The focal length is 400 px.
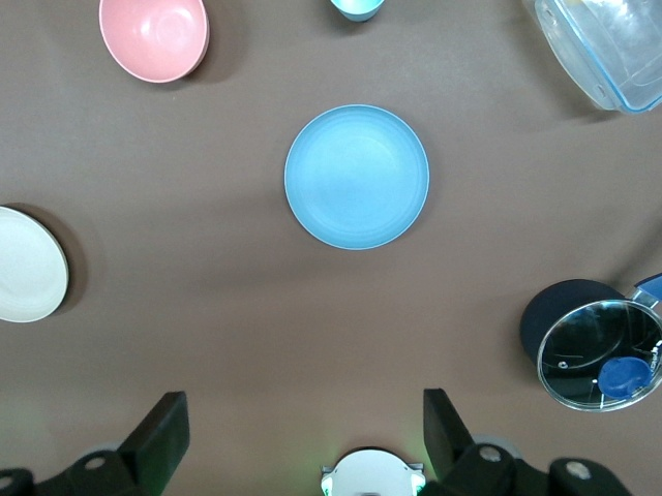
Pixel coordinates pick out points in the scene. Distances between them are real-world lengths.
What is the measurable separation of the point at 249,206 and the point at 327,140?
0.150 meters

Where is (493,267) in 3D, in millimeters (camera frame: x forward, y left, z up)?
(586, -235, -26)

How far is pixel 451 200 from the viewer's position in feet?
1.853

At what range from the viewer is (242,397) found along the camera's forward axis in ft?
2.265

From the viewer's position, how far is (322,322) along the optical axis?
0.637m

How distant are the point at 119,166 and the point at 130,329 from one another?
270 mm

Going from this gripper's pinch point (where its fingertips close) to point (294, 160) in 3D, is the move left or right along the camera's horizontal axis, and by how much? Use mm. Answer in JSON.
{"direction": "left", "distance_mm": 44}

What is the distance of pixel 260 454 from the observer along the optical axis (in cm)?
72.2

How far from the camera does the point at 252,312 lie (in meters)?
0.643

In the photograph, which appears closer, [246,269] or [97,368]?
[246,269]

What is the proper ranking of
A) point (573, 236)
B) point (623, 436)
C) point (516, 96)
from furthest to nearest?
point (623, 436)
point (573, 236)
point (516, 96)

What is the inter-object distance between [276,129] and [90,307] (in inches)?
17.13

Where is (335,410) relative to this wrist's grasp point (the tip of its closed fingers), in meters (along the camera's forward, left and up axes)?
(0.518, -0.014, -0.216)

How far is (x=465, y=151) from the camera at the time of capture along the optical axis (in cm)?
54.3

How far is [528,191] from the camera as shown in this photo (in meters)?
0.551

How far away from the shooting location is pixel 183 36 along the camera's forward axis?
52.7 centimetres

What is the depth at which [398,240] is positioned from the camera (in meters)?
0.588

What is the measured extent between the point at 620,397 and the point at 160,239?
66.9cm

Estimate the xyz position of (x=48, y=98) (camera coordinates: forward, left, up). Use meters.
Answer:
(0.573, 0.413, 0.219)

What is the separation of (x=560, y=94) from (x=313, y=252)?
0.393 metres

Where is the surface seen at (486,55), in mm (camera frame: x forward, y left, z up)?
(506, -195, 248)

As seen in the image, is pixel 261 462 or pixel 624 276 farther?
pixel 261 462

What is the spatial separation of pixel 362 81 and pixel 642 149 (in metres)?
0.380

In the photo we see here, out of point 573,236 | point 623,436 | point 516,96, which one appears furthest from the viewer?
point 623,436

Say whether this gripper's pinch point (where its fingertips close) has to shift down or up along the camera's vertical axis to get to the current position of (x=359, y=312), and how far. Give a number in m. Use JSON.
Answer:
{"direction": "down", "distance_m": 0.039}

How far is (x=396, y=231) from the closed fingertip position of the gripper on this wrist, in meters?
0.425

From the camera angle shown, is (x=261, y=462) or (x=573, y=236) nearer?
(x=573, y=236)
